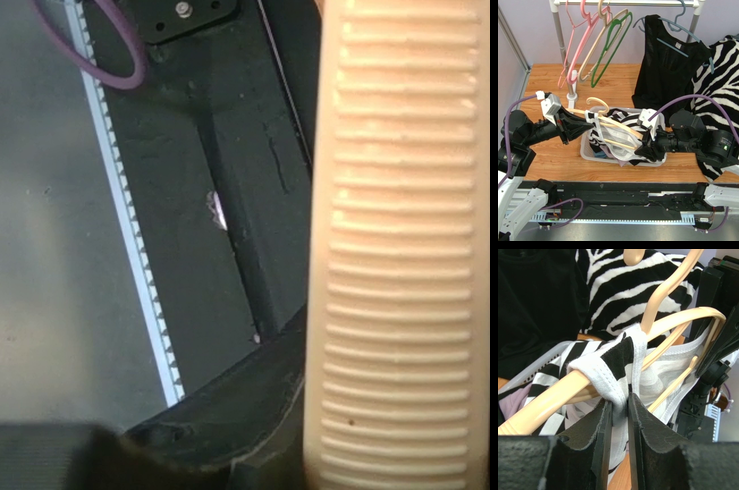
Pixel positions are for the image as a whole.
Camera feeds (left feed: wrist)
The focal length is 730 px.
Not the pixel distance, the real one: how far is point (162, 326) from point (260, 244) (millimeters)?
about 80 millimeters
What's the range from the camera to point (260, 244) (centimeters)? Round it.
about 47 centimeters
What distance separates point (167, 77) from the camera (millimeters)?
about 503 millimeters
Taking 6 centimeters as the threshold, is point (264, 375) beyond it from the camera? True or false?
true
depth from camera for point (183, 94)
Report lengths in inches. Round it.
about 20 inches
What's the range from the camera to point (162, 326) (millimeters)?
about 483 millimeters
